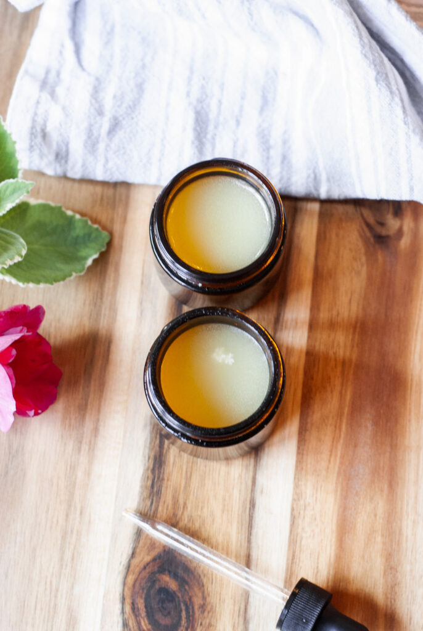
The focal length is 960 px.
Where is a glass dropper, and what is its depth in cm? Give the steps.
Location: (209, 557)
Opposite edges: (124, 511), (287, 599)
Apparent size = √((287 - 124)² + (599 - 511)²) = 185 px
Actual size ≈ 6.7 cm
Distance from the camera = focal length × actual size / apparent size = 960 × 6.7 / 185 = 34.8 cm
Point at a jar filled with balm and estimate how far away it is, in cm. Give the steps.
Location: (214, 382)
Opposite edges: (203, 308), (226, 456)
Apparent size = √((226 - 203)² + (456 - 308)²) = 150 px
Actual size ≈ 5.2 cm
Distance from the camera = focal length × actual size / apparent size = 960 × 5.2 / 150 = 33.3 cm
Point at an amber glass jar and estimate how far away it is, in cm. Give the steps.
Location: (229, 432)
Opposite edges: (201, 308), (226, 456)
Apparent size = √((226 - 201)² + (456 - 308)²) = 150 px
Actual size ≈ 5.1 cm
Distance from the camera = focal length × actual size / apparent size = 960 × 5.1 / 150 = 32.6 cm
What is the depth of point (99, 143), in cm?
37.5
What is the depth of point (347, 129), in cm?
36.7
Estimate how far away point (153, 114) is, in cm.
37.7
